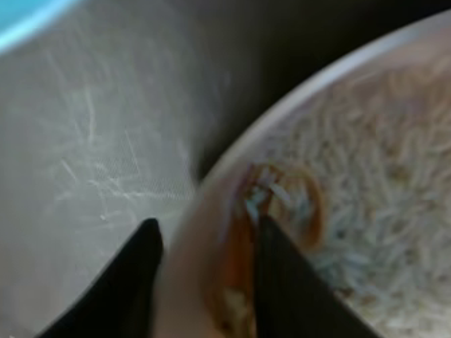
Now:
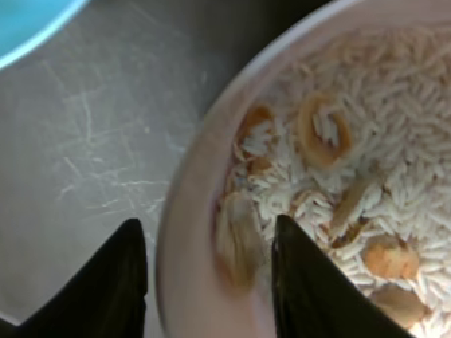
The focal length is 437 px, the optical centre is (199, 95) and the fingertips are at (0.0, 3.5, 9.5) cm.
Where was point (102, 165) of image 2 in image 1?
[103, 172]
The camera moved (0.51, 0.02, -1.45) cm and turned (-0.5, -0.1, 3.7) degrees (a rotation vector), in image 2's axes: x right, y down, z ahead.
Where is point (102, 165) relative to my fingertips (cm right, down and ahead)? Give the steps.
Match in image 1: (103, 172)
Lens distortion: small
Without the rotation = (103, 172) rotated by (0.5, 0.1, -3.7) degrees = (109, 174)
Disparity in y = 174 - 165 = 9 px, too small to triangulate
Depth by eye ≈ 13.4 cm
Right of the camera = (x - centre x) · depth / focal length = (102 - 199) · 13.4 / 437 = -3.0 cm
Down from the camera = (y - centre y) · depth / focal length = (165 - 95) · 13.4 / 437 = 2.1 cm
Offset = (right, down, depth) - fingertips = (-3.0, 2.1, 13.4) - (0.0, 3.5, 9.5) = (-3.0, -1.4, 3.9) cm
Between the fingers? no
